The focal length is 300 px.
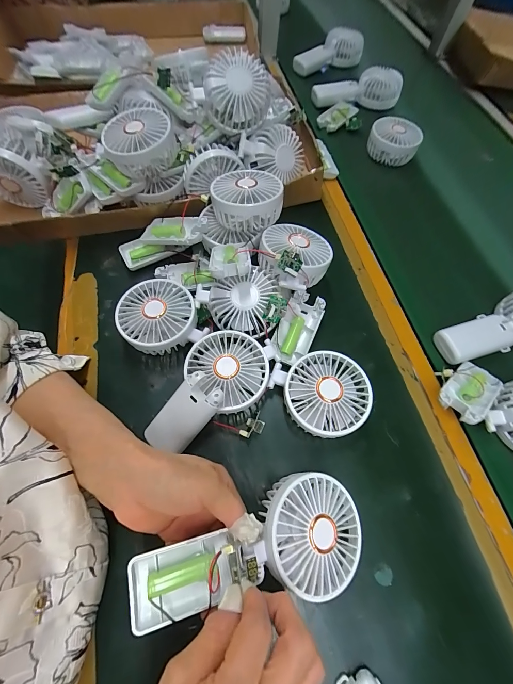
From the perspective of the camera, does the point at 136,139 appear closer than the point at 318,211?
Yes

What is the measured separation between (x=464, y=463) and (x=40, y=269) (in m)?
1.253

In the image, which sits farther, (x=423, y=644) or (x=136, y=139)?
(x=136, y=139)

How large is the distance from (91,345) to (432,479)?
0.409 metres

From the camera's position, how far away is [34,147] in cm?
42.5

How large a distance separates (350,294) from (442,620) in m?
0.336

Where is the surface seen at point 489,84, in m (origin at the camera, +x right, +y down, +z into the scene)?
(0.512, -0.568, 0.650)

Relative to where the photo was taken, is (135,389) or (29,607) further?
(135,389)

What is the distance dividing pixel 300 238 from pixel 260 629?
0.350 meters

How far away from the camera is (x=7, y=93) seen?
0.521m

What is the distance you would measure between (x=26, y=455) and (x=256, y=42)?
31.92 inches

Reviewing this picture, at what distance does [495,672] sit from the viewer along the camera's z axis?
0.782 feet

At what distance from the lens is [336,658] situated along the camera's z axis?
24.4cm

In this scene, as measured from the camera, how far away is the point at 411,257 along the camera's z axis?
75.8 cm

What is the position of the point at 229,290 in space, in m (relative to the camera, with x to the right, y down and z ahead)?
(-0.031, -0.059, 0.336)

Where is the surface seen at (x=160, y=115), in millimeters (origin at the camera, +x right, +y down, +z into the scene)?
(-125, -293, 382)

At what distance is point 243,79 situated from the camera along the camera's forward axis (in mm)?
360

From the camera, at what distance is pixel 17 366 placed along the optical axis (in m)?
0.267

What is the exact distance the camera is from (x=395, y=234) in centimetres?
71.7

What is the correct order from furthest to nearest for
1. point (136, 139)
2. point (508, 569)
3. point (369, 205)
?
point (369, 205) → point (136, 139) → point (508, 569)

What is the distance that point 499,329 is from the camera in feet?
1.190

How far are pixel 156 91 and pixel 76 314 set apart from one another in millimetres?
325

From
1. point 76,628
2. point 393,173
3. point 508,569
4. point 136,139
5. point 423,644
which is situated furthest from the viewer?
point 393,173
